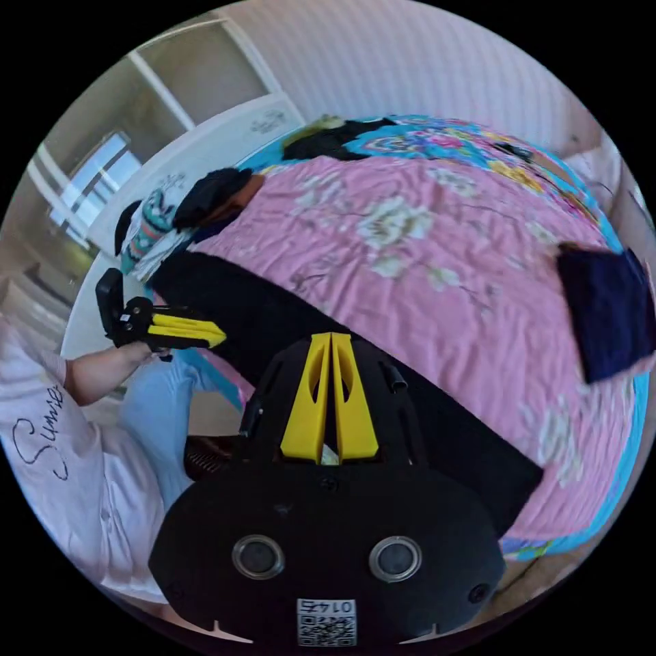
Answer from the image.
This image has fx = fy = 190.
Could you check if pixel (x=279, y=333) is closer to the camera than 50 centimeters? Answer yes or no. yes
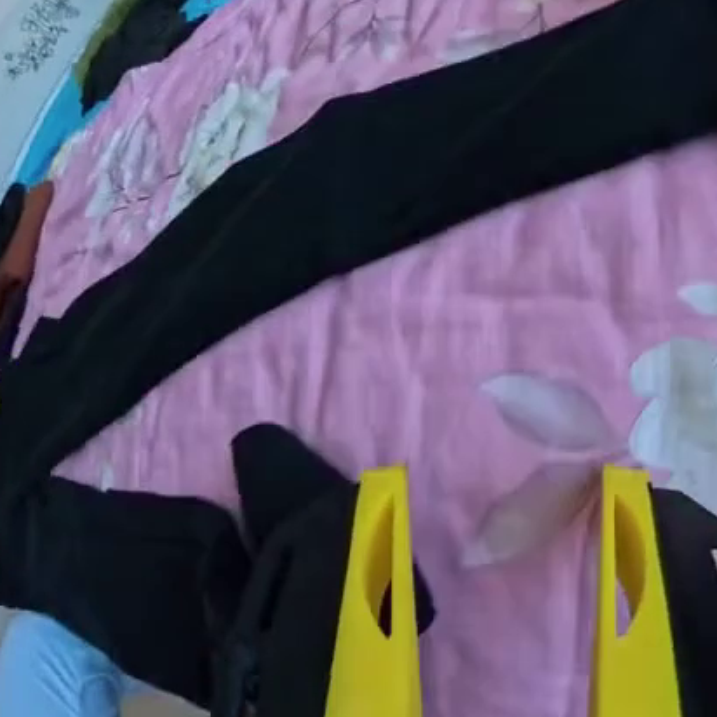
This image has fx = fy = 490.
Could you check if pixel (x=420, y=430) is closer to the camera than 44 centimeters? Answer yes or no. yes
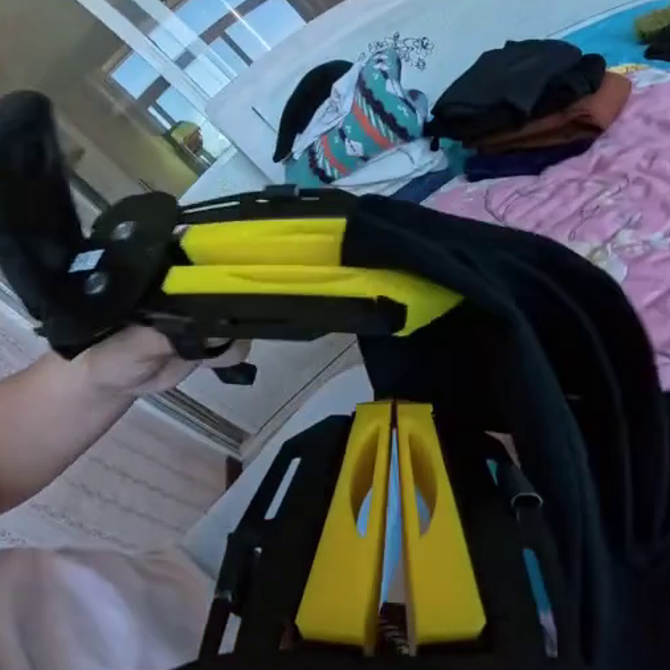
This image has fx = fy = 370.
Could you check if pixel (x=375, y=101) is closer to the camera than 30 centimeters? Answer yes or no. no
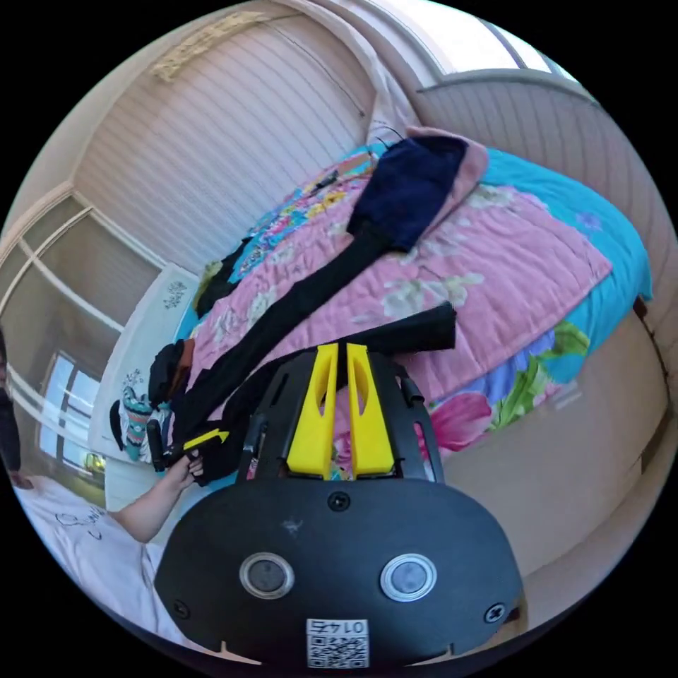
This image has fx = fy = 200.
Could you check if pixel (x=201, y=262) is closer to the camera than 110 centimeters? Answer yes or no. no
